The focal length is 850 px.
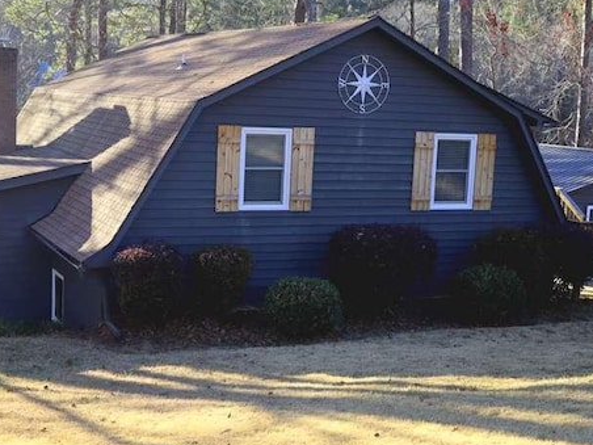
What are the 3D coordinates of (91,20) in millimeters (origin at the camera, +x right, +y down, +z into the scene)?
(-8055, -7928, 33266)

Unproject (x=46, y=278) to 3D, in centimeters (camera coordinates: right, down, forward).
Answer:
(-424, 96, 1431)

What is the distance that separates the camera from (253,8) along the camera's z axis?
39.5 m

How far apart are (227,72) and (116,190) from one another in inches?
108

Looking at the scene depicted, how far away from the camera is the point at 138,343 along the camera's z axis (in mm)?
12443

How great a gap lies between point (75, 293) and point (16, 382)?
11.8ft

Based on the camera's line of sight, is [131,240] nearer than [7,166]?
Yes

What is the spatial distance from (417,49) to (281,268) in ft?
14.2

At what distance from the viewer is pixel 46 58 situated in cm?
4798

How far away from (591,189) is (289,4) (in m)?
21.5

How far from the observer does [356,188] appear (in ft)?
48.1

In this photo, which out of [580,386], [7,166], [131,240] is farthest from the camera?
[7,166]

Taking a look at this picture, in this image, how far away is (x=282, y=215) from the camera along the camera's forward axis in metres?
14.2

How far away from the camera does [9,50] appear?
18135mm

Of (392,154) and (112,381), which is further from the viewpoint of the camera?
(392,154)

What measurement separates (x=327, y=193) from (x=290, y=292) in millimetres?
2138

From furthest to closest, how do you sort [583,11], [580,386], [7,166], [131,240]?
[583,11]
[7,166]
[131,240]
[580,386]

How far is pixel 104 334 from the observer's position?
12.6 m

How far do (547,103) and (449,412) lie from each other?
36.6 meters

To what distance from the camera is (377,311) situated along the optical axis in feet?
47.5

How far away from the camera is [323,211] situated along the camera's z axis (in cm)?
1447

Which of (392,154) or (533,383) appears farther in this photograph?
(392,154)

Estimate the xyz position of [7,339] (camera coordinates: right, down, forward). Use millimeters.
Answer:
(-4269, 1723, 12437)
